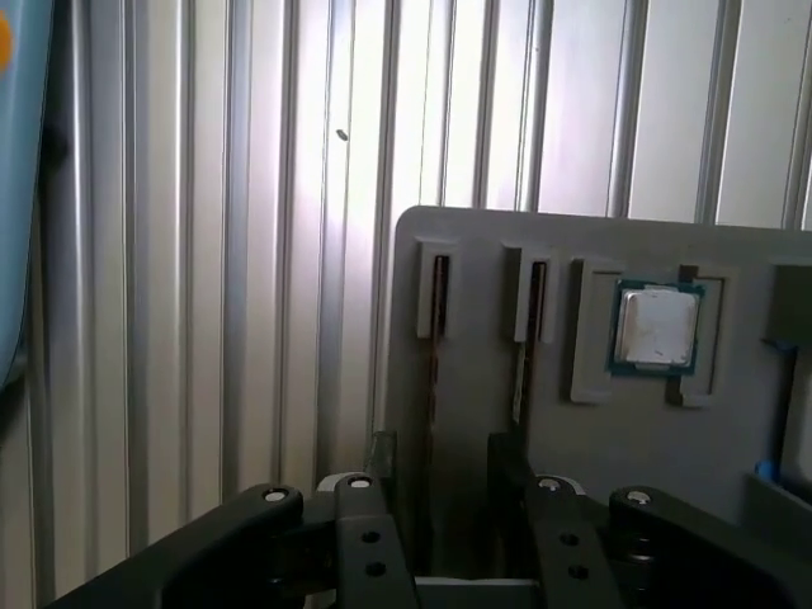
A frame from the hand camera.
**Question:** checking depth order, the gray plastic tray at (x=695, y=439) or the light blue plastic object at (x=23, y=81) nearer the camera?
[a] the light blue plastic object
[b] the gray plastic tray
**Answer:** a

